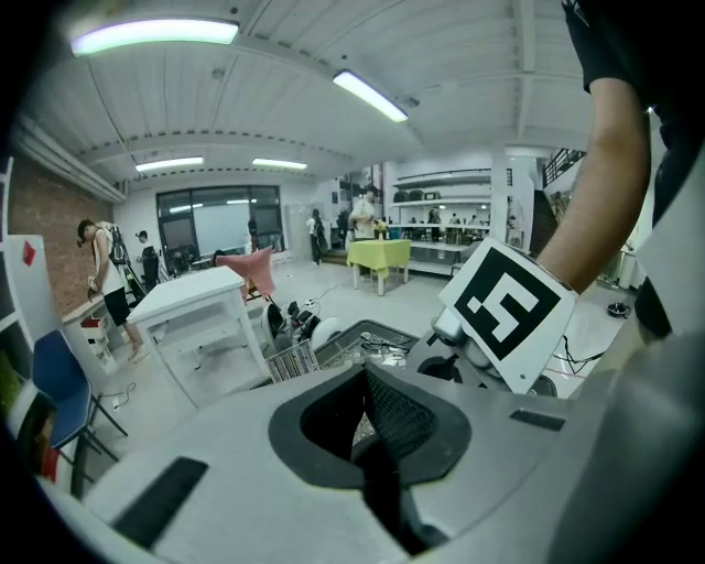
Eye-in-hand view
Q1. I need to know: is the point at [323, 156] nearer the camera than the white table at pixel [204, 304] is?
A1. no

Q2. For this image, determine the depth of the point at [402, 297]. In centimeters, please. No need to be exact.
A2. 230 cm

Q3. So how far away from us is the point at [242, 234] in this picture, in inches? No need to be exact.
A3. 158 in

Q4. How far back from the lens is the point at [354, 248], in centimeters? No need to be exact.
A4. 242 cm

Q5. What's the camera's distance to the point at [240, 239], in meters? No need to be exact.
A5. 4.01 m

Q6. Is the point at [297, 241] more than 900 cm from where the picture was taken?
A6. no

